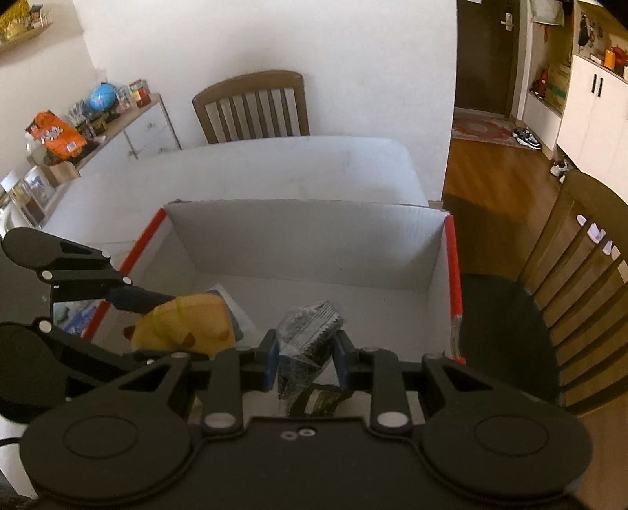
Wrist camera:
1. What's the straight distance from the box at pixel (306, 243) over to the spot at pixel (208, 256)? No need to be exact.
123 mm
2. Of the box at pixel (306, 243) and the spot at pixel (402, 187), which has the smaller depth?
the box at pixel (306, 243)
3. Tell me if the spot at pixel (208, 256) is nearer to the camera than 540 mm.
yes
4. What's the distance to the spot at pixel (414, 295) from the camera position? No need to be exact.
289 mm
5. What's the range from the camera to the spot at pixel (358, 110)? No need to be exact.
1070 mm
